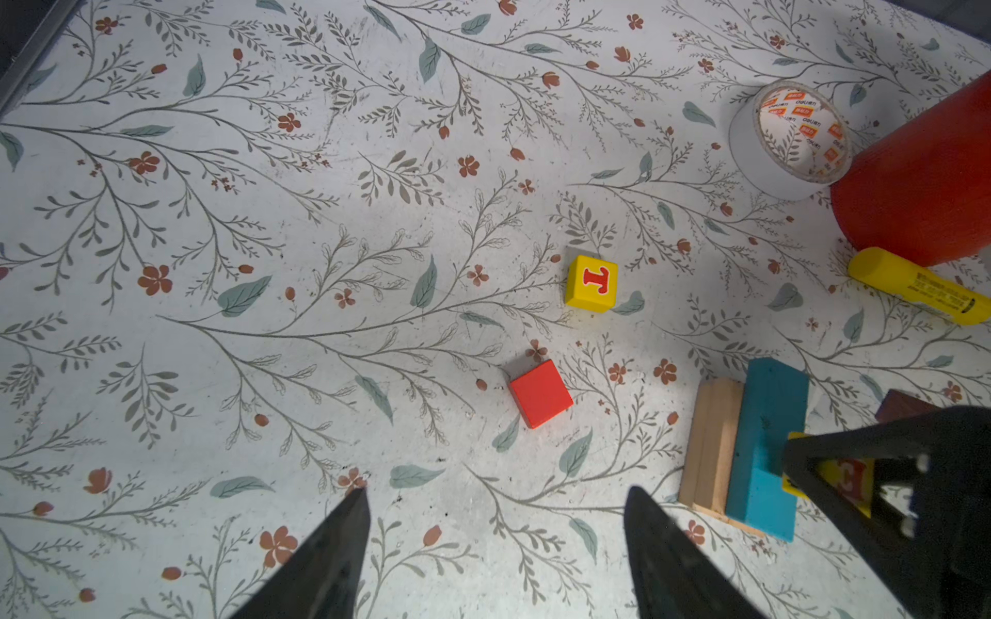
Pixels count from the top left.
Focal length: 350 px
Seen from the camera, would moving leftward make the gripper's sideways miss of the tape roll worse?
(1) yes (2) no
(1)
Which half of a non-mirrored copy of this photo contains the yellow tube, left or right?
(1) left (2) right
(2)
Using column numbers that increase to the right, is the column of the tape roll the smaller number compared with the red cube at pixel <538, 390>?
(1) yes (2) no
(2)
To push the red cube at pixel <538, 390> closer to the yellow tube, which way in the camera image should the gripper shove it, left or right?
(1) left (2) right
(2)
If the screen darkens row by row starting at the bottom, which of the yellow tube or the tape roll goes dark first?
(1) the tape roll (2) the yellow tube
(2)
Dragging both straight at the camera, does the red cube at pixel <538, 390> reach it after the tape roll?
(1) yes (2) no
(2)
